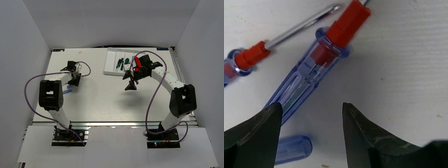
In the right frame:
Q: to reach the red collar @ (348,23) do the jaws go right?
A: Yep.
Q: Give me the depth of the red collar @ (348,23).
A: It's roughly 120 millimeters from the lens.
